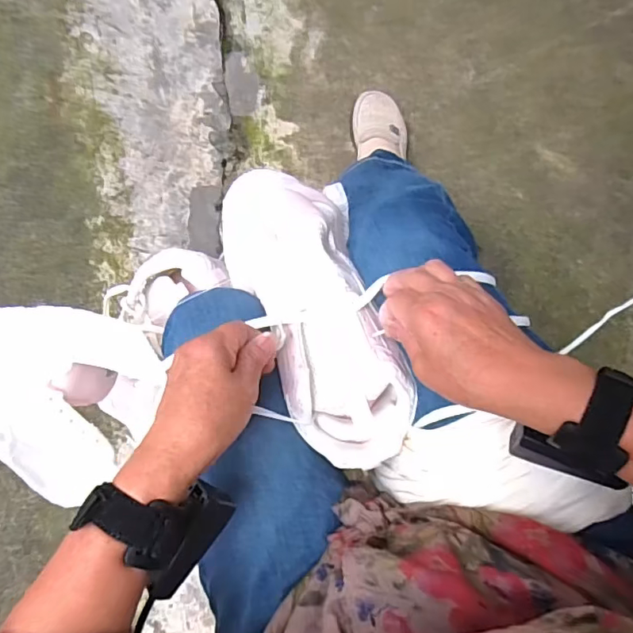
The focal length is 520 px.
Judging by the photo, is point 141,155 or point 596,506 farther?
point 141,155

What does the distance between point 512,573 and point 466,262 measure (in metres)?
0.233

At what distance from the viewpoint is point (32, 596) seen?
0.264 m

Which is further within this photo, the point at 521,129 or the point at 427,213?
the point at 521,129

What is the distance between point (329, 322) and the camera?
413mm

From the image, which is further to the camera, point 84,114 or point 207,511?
point 84,114

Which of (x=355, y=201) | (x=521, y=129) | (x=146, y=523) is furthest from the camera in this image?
(x=521, y=129)

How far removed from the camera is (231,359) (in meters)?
0.341

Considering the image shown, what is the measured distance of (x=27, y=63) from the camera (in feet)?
3.067

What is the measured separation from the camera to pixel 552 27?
0.883 meters

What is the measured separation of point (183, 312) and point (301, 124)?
1.827ft

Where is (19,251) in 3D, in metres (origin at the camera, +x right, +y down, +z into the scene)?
(-0.525, -0.114, 0.917)

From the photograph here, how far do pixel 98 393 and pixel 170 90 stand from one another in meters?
0.597

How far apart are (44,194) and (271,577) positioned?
31.81 inches

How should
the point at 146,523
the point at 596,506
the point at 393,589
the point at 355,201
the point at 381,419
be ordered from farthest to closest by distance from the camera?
the point at 355,201
the point at 381,419
the point at 596,506
the point at 393,589
the point at 146,523

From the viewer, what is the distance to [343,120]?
2.905 feet

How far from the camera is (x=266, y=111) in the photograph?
0.893 m

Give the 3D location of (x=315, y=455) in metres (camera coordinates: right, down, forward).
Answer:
(-0.001, 0.116, 0.434)

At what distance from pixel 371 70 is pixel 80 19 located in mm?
535

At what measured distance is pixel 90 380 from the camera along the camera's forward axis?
0.529 m

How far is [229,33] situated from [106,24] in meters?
0.227

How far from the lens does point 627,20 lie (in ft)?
2.879

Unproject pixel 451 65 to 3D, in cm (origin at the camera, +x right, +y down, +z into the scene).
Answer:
(23.1, -42.8, 88.4)
